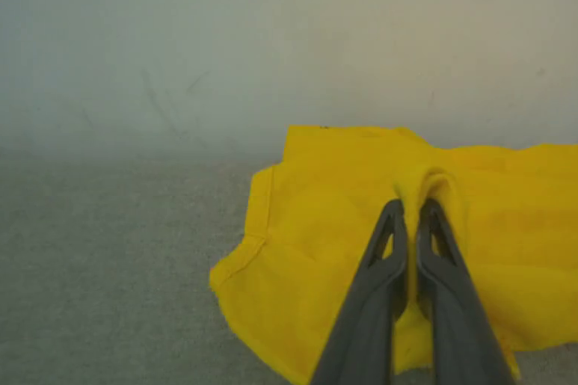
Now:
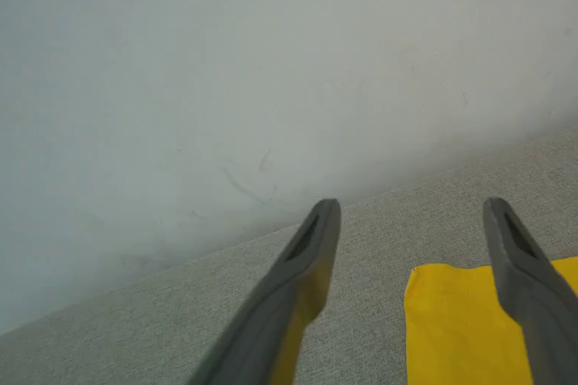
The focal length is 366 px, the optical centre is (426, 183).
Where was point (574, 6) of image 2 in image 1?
[557, 70]
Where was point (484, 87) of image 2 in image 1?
[459, 113]
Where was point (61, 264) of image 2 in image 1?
out of view
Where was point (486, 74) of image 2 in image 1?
[464, 101]
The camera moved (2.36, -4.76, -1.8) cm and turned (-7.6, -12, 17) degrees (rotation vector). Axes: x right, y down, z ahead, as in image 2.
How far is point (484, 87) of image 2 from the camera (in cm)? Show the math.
In image 1: (459, 113)
Lens distortion: small
Without the rotation = (459, 113) rotated by (7.6, 12, -17) degrees = (509, 39)
Disparity in y = 39 - 87 = -48 px
Pixels from centre = 39 - 183 = -144 px
Depth = (focal length · move down - pixels from centre · move ahead) / disparity = (366 · (-4.76) - (-144) · (-1.8)) / (-48) = (-1742.16 - 259.2) / (-48) = -2001.36 / (-48) = 41.7 cm
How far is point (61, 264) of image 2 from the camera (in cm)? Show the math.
In image 1: out of view, so can't triangulate
Estimated depth ≈ 39.6 cm
